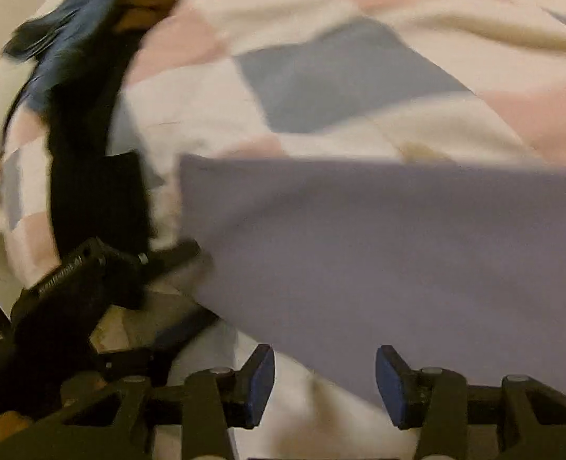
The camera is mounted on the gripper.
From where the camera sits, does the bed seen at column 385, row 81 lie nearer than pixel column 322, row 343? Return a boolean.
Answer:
false
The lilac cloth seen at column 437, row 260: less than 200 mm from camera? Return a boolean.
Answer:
true
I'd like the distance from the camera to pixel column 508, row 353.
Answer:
13.5 cm or so.
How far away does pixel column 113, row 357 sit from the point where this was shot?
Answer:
That's 24.7 cm.
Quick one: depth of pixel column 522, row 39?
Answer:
It's about 19.8 cm away.
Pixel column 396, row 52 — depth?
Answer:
24.6 cm or so.
